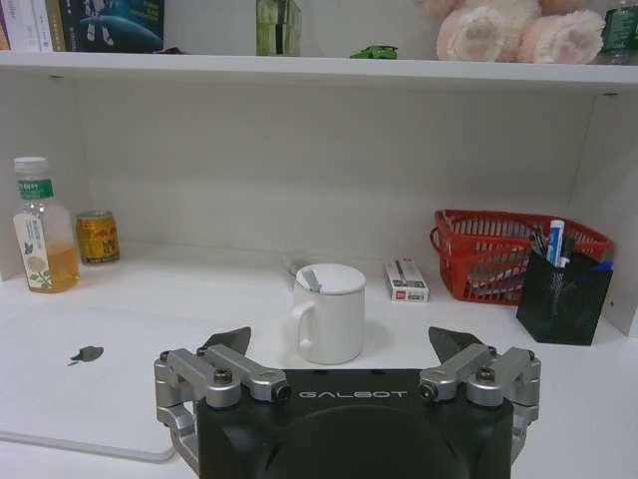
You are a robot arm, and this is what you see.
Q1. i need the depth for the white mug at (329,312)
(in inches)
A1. About 17.4 inches.

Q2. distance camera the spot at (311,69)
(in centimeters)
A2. About 48.3 centimeters.

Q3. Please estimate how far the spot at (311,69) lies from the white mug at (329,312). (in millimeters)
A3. About 297 millimeters.

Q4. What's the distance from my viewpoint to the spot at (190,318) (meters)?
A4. About 0.528 meters.

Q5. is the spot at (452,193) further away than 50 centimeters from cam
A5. Yes.

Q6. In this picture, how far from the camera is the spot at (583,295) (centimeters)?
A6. About 50.3 centimeters.

